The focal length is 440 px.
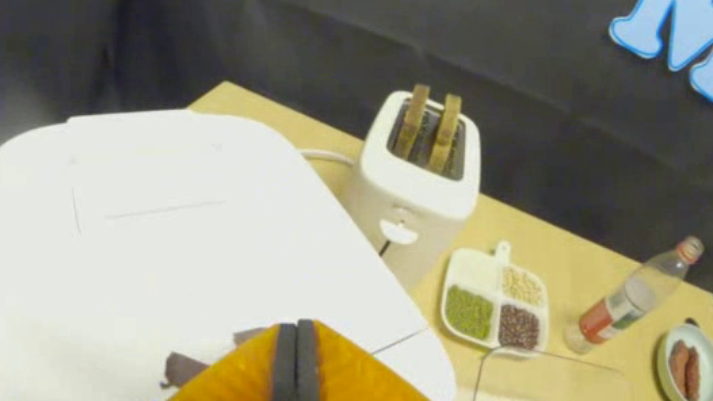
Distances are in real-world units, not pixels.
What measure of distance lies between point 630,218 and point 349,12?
0.796m

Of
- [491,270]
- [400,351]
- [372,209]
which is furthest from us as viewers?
[491,270]

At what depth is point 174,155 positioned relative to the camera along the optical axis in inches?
13.30

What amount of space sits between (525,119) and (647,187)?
1.162 ft

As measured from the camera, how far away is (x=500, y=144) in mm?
807

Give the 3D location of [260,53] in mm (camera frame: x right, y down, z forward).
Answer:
(-180, -319, 768)

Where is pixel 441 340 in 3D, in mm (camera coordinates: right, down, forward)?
(108, 198, 503)

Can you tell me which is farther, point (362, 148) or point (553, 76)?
point (553, 76)

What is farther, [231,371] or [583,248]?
[583,248]

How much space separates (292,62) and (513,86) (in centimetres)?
41.9

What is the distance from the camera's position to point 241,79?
2.658ft

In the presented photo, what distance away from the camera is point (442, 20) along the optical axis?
67.6cm

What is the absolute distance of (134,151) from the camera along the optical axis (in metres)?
0.319

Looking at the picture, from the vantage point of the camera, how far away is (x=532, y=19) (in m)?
0.644

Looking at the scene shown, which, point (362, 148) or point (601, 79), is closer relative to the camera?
point (362, 148)

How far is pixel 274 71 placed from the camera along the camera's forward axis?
789 mm

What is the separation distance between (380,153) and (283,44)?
0.434 m

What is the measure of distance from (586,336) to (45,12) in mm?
1069

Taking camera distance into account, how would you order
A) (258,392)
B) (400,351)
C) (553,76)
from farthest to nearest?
(553,76) → (400,351) → (258,392)

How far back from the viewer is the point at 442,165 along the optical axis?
0.475 meters

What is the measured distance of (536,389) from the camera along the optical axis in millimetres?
464

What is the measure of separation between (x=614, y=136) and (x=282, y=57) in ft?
2.226

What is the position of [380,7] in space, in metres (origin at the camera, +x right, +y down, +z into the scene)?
(0.051, -0.374, 0.677)
